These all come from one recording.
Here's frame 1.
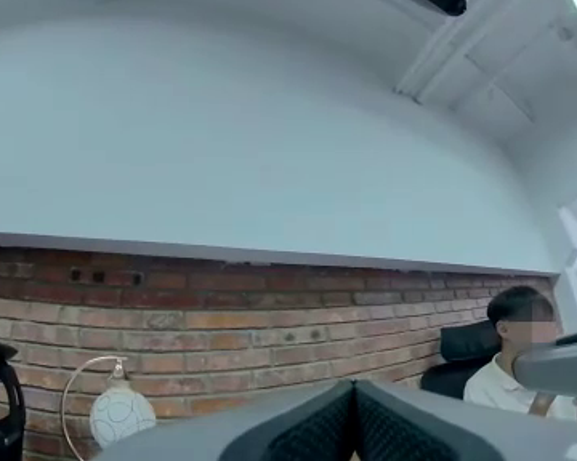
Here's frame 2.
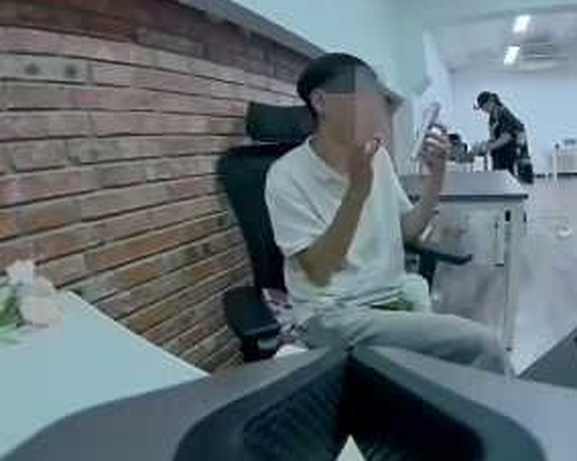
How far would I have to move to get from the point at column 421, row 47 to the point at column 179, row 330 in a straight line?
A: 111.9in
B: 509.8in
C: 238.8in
A
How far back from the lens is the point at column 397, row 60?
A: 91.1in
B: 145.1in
A
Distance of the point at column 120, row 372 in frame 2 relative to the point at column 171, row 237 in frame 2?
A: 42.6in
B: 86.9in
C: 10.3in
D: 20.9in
D
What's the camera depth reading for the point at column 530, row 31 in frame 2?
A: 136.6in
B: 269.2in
A
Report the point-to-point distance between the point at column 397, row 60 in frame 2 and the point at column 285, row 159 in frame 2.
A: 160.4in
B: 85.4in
B
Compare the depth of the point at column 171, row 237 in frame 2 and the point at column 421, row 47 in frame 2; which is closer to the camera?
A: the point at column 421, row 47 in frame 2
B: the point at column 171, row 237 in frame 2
B
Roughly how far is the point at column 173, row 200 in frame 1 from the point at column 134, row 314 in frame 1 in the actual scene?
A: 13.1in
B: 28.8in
A
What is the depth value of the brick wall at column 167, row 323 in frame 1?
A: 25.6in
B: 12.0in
A
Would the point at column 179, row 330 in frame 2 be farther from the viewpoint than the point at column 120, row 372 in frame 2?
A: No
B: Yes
B
